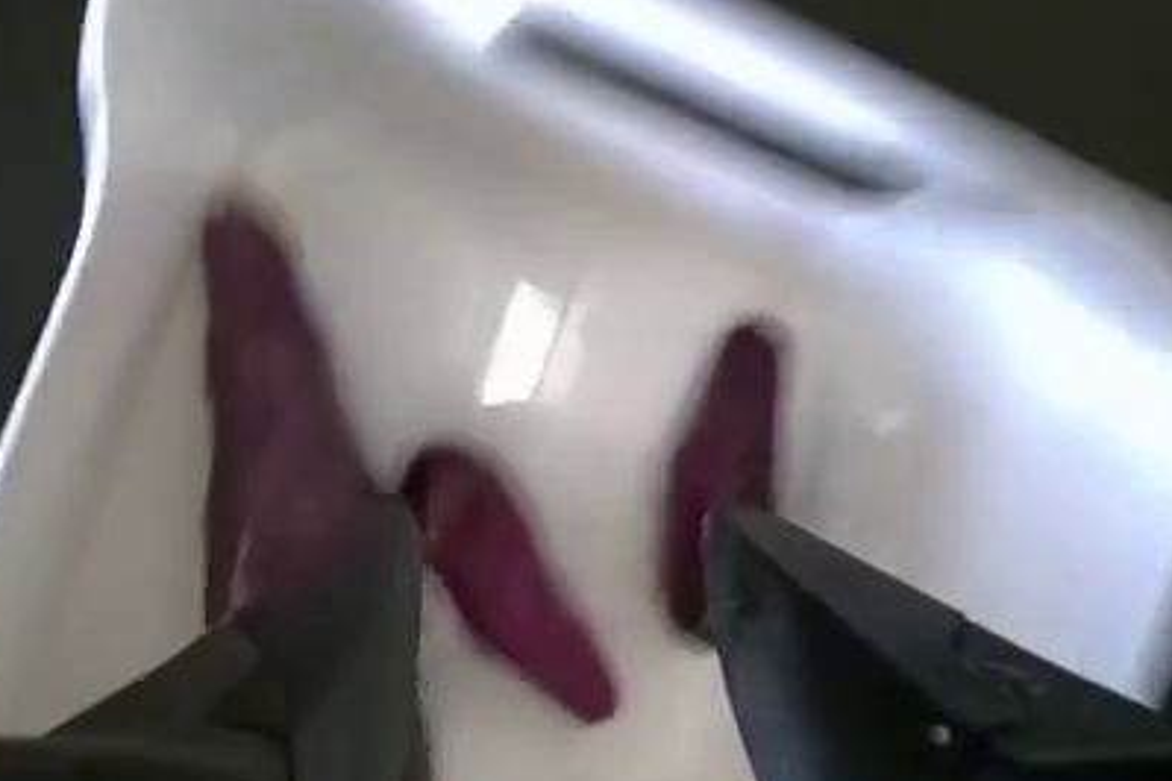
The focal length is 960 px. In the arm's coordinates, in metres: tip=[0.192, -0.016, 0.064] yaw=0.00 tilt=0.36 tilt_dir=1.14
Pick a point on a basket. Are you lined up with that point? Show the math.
Basket: at (944, 336)
Where the gripper would land: (487, 476)
Gap right in the picture ≈ 0.091 m
Gap up in the picture ≈ 0.025 m
Picture right, in the arm's axes = (cos(yaw), sin(yaw)) = (cos(0.00), sin(0.00)) = (1.000, 0.000)
Picture up, in the arm's axes = (-sin(yaw), cos(yaw)) = (0.000, 1.000)
Move = gap right × picture right + gap up × picture up = 0.091 × (1.000, 0.000) + 0.025 × (0.000, 1.000) = (0.091, 0.025) m
Goal = tip + move = (0.192, -0.016) + (0.091, 0.025) = (0.283, 0.009) m
Distance to move = √(0.091² + 0.025²) = 0.094 m
Lined up (within 0.02 m)? 0.094 ≥ 0.02, so no
